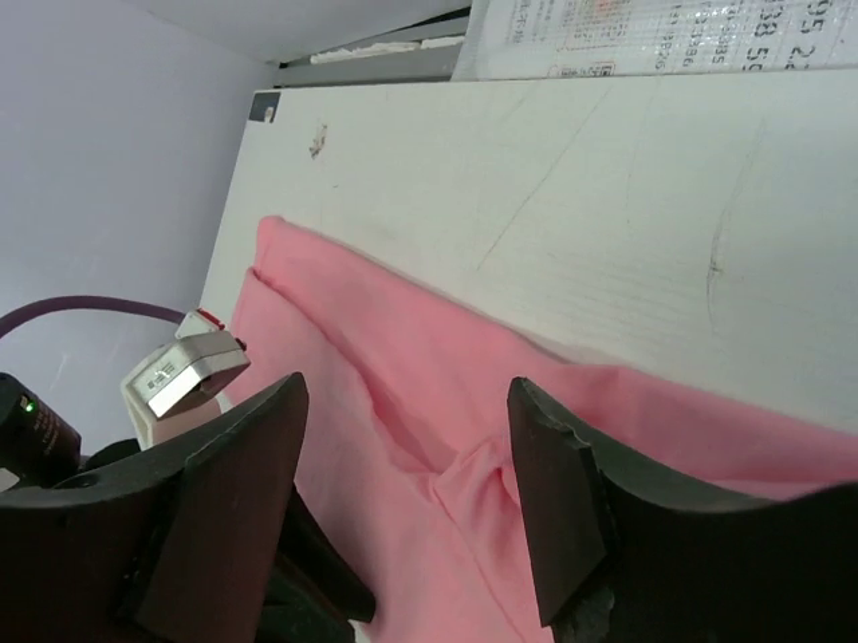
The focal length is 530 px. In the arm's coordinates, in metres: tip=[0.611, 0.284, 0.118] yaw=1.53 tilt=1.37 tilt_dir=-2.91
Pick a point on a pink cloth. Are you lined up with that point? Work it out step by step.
Pink cloth: at (443, 456)
Spot straight below the gripper: (593, 422)
Offset right in the picture ≈ -0.089 m
Offset up in the picture ≈ -0.005 m
Picture right, in the arm's axes = (cos(yaw), sin(yaw)) = (cos(1.53), sin(1.53)) = (0.041, 0.999)
Picture up, in the arm's axes = (-sin(yaw), cos(yaw)) = (-0.999, 0.041)
Move = offset right * picture right + offset up * picture up = -0.089 * (0.041, 0.999) + (-0.005) * (-0.999, 0.041) = (0.001, -0.089) m
Goal = tip + move = (0.611, 0.284) + (0.001, -0.089) = (0.612, 0.195) m
Distance to move = sqrt(0.001^2 + (-0.089)^2) = 0.089 m
Lined up (within 0.02 m)? 0.089 >= 0.02, so no
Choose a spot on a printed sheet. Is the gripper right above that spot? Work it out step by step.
Printed sheet: at (644, 34)
Spot straight below the gripper: (593, 422)
Offset right in the picture ≈ 0.045 m
Offset up in the picture ≈ 0.160 m
Picture right, in the arm's axes = (cos(yaw), sin(yaw)) = (cos(1.53), sin(1.53)) = (0.041, 0.999)
Picture up, in the arm's axes = (-sin(yaw), cos(yaw)) = (-0.999, 0.041)
Move = offset right * picture right + offset up * picture up = 0.045 * (0.041, 0.999) + 0.160 * (-0.999, 0.041) = (-0.158, 0.052) m
Goal = tip + move = (0.611, 0.284) + (-0.158, 0.052) = (0.453, 0.336) m
Distance to move = sqrt((-0.158)^2 + 0.052^2) = 0.166 m
Lined up (within 0.02 m)? 0.166 >= 0.02, so no
